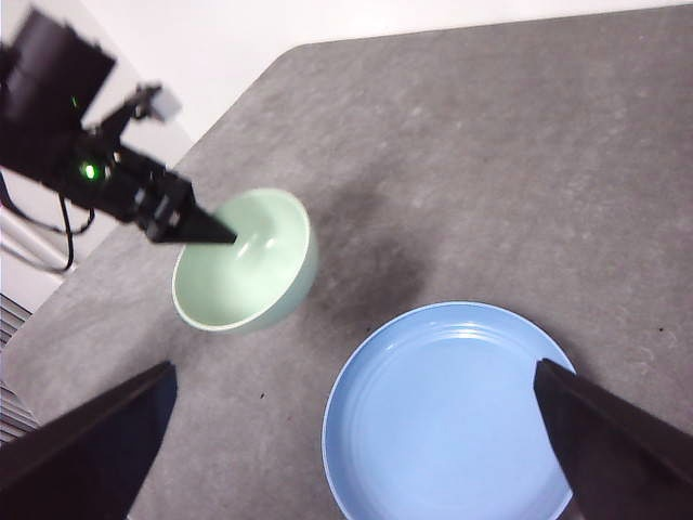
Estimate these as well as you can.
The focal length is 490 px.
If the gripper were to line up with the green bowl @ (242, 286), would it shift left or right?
The answer is left.
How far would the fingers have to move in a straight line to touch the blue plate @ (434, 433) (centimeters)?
It's 28.5 cm.
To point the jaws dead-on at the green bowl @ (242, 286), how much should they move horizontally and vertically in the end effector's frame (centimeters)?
Shift 10.7 cm left and 11.8 cm down.
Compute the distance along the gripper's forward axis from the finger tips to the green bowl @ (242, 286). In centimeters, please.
31.4 cm in the pointing direction.
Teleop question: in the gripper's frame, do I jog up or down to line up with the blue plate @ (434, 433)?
Go down.
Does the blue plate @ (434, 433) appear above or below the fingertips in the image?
The blue plate @ (434, 433) appears below the fingertips in the image.
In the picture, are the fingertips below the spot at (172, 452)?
No.
